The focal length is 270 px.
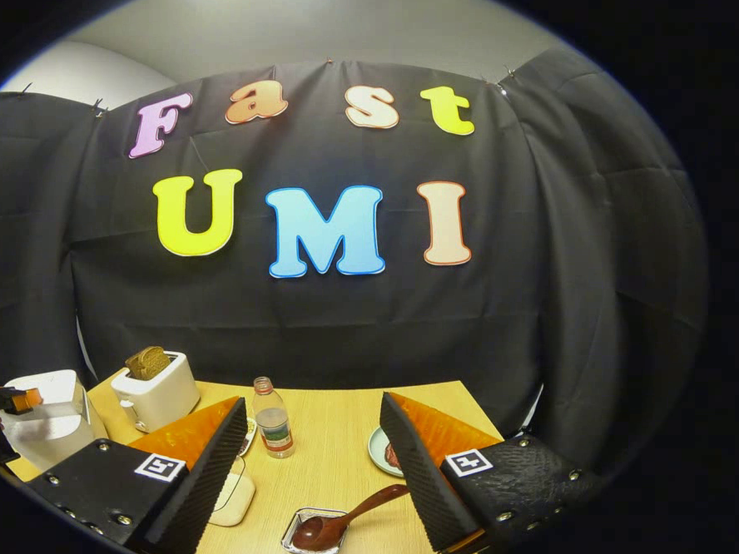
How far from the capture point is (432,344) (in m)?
0.791

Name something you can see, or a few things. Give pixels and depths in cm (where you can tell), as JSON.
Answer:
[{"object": "dark wooden spoon", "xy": [330, 524]}, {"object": "wooden table", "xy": [343, 414], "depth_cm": 54.4}, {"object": "small plate", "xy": [377, 451], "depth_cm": 40.7}, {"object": "cooker", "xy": [47, 414]}, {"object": "bottle", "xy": [272, 427], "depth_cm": 35.9}]

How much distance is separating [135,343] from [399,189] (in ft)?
3.521

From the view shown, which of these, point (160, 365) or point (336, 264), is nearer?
point (160, 365)

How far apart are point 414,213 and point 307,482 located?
0.794 metres

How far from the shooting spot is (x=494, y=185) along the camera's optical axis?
2.660ft

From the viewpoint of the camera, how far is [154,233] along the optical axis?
636mm

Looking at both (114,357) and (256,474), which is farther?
(114,357)

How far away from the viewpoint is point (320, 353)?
29.32 inches

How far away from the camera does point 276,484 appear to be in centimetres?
30.6

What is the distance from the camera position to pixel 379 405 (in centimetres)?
58.4

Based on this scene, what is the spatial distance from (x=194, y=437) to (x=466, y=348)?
852 mm

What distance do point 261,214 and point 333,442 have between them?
2.268 feet

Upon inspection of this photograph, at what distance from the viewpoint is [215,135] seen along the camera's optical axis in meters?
0.658

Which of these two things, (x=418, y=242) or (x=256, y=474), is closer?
(x=256, y=474)

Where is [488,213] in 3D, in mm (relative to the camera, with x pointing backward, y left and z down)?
(-807, -404, -236)

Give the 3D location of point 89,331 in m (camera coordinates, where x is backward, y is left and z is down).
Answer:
(-0.563, 1.041, 0.232)

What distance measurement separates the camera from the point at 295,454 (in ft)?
1.302
